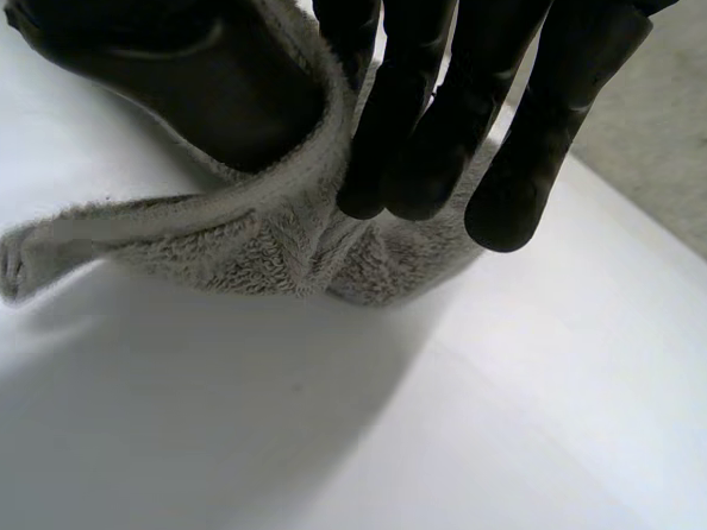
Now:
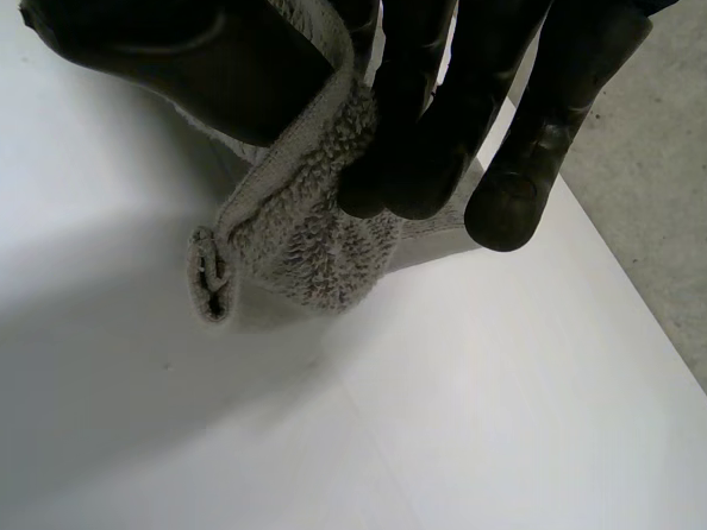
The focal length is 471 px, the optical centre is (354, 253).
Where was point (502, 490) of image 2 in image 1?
[647, 428]
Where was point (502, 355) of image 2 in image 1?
[581, 299]
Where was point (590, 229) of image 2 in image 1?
[587, 171]
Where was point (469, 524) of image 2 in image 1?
[639, 472]
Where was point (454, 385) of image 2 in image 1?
[558, 338]
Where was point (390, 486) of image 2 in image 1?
[557, 453]
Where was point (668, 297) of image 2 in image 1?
[680, 213]
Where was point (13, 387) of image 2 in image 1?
[160, 454]
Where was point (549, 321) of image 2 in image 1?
[600, 259]
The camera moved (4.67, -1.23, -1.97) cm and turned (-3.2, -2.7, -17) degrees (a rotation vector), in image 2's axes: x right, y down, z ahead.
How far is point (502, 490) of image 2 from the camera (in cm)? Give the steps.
Same point in image 1: (647, 428)
Lens distortion: small
With the camera's turn undone = (647, 428) rotated by (3.2, 2.7, 17) degrees = (610, 484)
Parallax in x = 610 - 502 = 108 px
Pixels from centre = 610 - 354 = 256 px
Depth = (focal length * move right - pixels from centre * move ahead) / parallax = (471 * 4.67 - 256 * (-1.97)) / 108 = (2199.57 - (-504.32)) / 108 = 2703.89 / 108 = 25.0 cm
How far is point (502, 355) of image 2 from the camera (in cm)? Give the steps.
Same point in image 1: (581, 299)
Lens distortion: small
With the camera's turn undone = (581, 299) rotated by (3.2, 2.7, 17) degrees = (587, 342)
Parallax in x = 587 - 502 = 85 px
Pixels from centre = 587 - 354 = 233 px
Depth = (focal length * move right - pixels from centre * move ahead) / parallax = (471 * 4.67 - 233 * (-1.97)) / 85 = (2199.57 - (-459.01)) / 85 = 2658.58 / 85 = 31.3 cm
